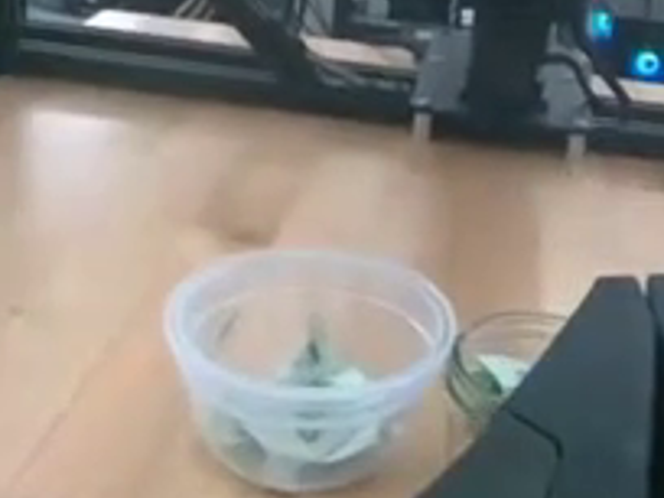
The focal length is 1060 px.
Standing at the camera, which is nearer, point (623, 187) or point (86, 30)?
point (623, 187)

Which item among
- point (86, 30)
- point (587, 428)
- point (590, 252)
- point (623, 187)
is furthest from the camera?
point (86, 30)

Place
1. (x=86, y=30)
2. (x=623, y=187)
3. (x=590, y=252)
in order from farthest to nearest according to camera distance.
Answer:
(x=86, y=30) → (x=623, y=187) → (x=590, y=252)

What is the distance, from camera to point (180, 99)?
74.9 cm

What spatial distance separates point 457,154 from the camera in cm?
69.7

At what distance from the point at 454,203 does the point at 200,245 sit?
155 mm

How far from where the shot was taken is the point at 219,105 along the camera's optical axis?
0.743 metres

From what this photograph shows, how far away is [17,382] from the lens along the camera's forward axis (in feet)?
1.464

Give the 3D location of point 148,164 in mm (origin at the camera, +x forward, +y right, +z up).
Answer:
(649, -104, 51)

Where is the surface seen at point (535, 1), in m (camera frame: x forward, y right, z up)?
(0.694, 0.137, 0.167)

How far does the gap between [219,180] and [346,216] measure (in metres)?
0.080

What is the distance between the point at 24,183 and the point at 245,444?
28.5 centimetres

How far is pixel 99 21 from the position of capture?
86.0cm

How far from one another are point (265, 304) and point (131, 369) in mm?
66

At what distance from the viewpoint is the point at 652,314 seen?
0.301 feet

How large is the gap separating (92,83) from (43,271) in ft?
0.874

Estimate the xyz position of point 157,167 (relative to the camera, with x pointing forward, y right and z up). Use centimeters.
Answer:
(64.5, -9.8, 4.9)

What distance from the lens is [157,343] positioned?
477 millimetres

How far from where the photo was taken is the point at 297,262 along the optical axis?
17.16 inches

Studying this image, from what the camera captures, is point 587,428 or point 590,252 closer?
point 587,428

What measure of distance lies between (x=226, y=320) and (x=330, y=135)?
12.44 inches

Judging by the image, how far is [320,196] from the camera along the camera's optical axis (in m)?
0.624
